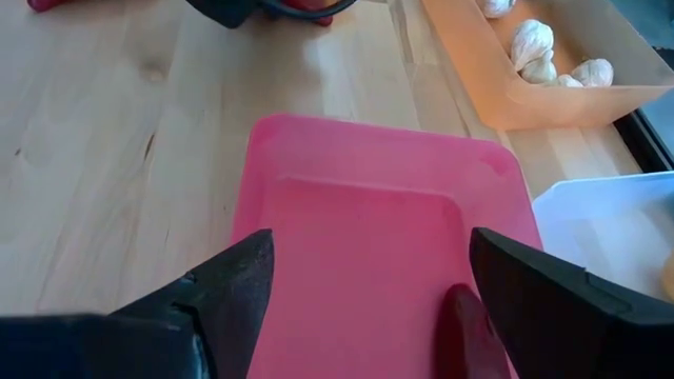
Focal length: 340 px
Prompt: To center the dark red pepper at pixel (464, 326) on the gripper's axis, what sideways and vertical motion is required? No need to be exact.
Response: The alignment correction needed for the dark red pepper at pixel (464, 326) in the gripper frame is 71 mm right and 104 mm down.

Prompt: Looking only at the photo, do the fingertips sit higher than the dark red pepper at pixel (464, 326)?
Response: Yes.

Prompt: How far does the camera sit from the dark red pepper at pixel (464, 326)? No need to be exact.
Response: The distance from the camera to the dark red pepper at pixel (464, 326) comes out to 218 mm.

